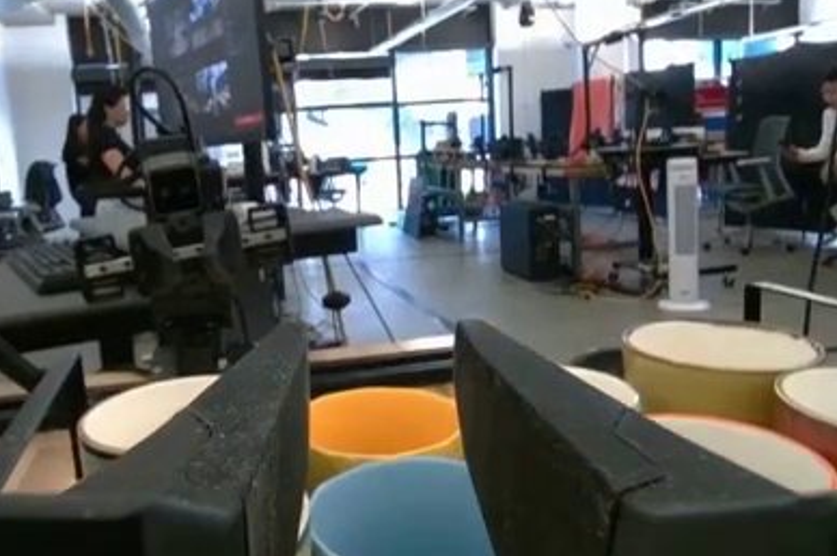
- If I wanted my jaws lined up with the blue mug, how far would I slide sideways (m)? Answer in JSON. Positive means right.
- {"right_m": 0.022}
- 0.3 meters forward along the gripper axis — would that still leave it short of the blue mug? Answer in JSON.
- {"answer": false}
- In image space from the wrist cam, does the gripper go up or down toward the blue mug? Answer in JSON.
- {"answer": "down"}
